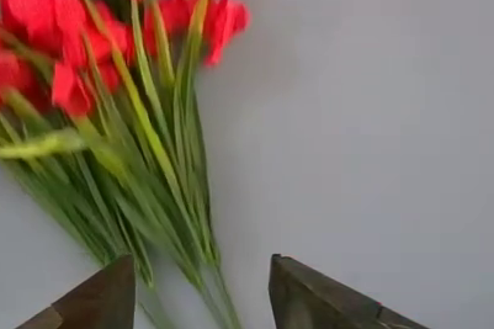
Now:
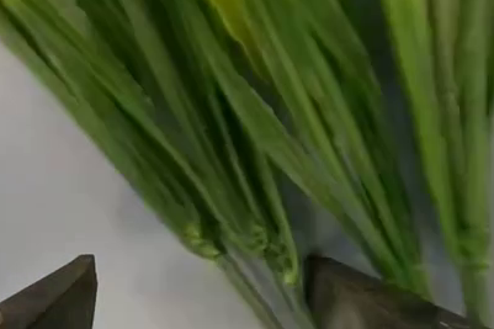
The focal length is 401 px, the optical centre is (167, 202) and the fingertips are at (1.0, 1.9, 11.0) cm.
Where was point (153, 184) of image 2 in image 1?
[88, 241]
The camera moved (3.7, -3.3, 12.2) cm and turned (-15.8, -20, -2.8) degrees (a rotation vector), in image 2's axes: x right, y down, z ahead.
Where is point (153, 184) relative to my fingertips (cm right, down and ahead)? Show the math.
Same point in image 1: (88, 241)
Lens distortion: small
Without the rotation = (88, 241) rotated by (15.8, 20, 2.8) degrees = (231, 128)
Shift in x = 231 − 153 = 78 px
Pixels from centre = 231 − 167 = 64 px
Depth = (focal length × move right − pixels from centre × move ahead) / shift = (401 × 3.7 − 64 × 12.2) / 78 = (1483.7 − 780.8) / 78 = 702.9 / 78 = 9.0 cm
Right of the camera = (x − centre x) × depth / focal length = (153 − 167) × 9.0 / 401 = -0.3 cm
Down from the camera = (y − centre y) × depth / focal length = (184 − 202) × 9.0 / 401 = -0.4 cm
Offset = (right, down, depth) − fingertips = (-0.3, -0.4, 9.0) − (1.0, 1.9, 11.0) = (-1.3, -2.3, -2.0) cm
Would closing now pinch that exact spot? no
